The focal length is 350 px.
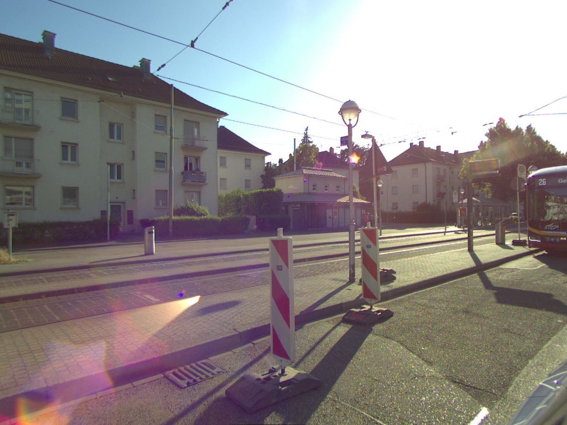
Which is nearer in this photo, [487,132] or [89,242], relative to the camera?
[89,242]

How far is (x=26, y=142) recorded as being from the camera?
21.4 metres

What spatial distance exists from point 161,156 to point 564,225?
2512cm

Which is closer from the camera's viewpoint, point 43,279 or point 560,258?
point 43,279

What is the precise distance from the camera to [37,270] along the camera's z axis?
9.86 m

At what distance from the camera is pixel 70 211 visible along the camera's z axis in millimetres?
22959

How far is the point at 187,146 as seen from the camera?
28.3m

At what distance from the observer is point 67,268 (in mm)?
10370

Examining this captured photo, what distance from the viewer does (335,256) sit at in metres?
12.6

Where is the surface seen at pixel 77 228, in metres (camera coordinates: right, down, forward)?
(-11.90, 0.91, 19.85)

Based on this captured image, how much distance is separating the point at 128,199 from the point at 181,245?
36.7 feet

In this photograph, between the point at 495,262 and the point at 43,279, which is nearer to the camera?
the point at 43,279

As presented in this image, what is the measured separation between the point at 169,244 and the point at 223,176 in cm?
3011

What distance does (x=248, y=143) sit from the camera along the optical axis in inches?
2027

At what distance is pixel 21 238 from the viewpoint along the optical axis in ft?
58.8

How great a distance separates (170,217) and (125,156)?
6772mm

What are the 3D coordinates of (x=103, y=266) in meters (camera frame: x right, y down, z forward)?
(-5.62, 1.64, 10.77)

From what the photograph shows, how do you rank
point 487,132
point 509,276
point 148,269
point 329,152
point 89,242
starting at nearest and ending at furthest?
point 509,276
point 148,269
point 89,242
point 487,132
point 329,152

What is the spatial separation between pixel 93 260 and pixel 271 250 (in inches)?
272

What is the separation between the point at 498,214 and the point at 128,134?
40.9m

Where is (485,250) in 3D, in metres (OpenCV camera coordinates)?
(7.23, 1.32, 13.00)

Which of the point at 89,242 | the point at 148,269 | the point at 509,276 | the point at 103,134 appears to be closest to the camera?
the point at 509,276

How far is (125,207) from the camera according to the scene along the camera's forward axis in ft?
85.4
